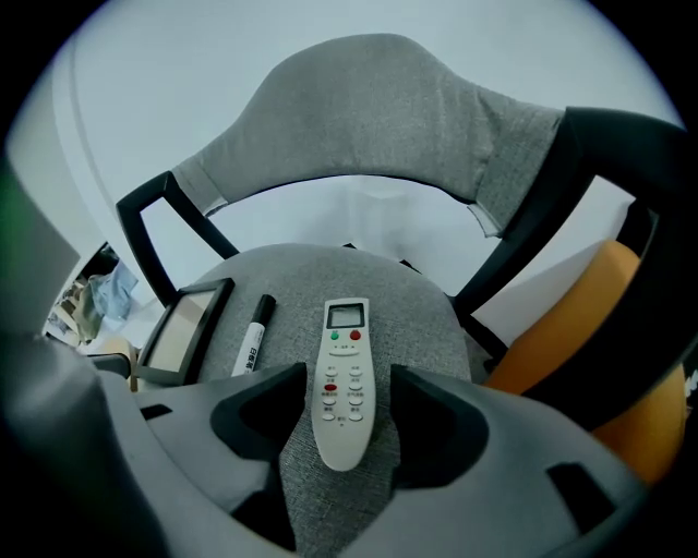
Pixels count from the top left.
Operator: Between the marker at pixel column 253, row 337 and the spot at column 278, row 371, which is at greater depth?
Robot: marker at pixel column 253, row 337
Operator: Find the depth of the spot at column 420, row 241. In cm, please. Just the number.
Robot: 60.6
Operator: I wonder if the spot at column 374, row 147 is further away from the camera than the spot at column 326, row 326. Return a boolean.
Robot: True
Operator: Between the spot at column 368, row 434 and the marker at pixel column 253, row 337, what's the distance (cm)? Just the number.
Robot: 12.4
